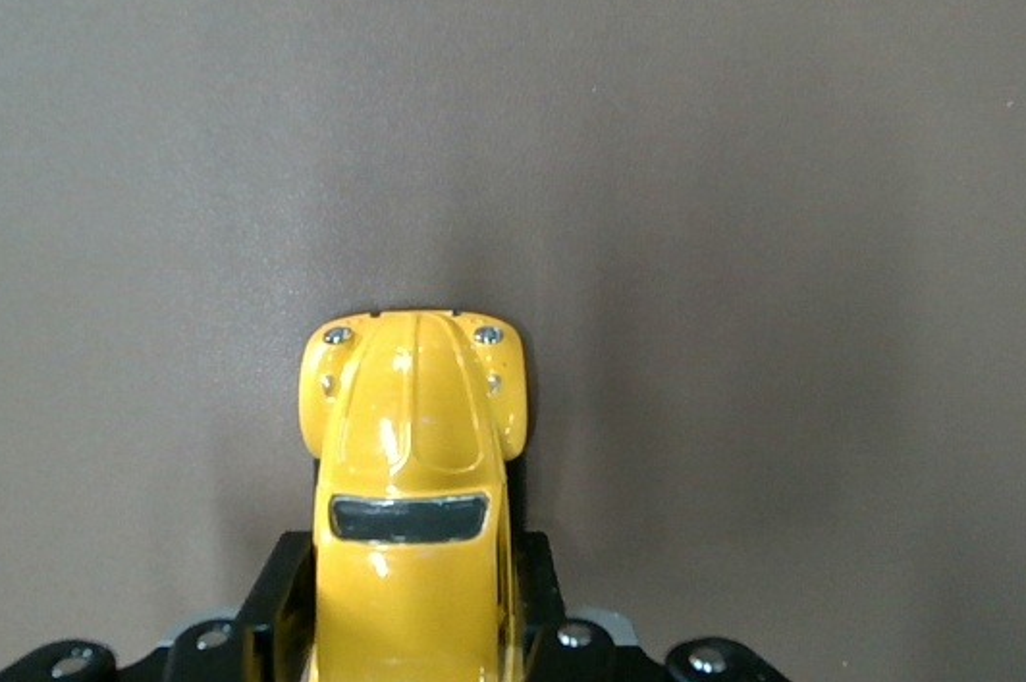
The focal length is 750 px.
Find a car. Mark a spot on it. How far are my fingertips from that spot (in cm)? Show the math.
Where the fingertips would meet: pixel (412, 572), depth ≈ 16.4 cm
Car: pixel (411, 395), depth ≈ 13.9 cm
Forward = object depth - fingertip depth = 13.9 - 16.4 = -2.5 cm
Right of the fingertips ≈ 0.2 cm
Down from the fingertips ≈ -4.2 cm
Distance = √(forward² + right² + down²) = √((-2.5)² + 0.2² + (-4.2)²) = 4.9 cm
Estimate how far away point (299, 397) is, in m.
0.17
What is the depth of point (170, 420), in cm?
16.5
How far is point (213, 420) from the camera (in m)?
0.17
